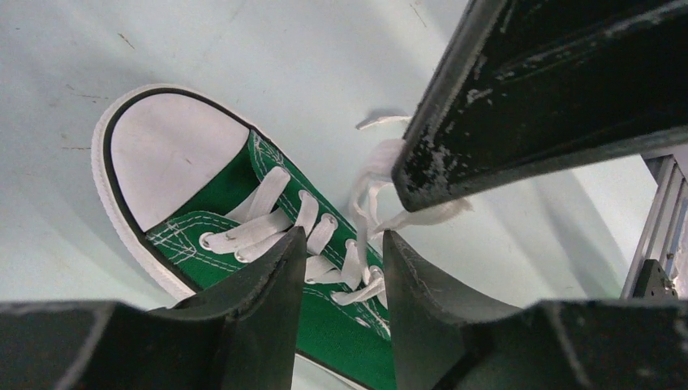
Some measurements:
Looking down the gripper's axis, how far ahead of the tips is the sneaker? 0.9 in
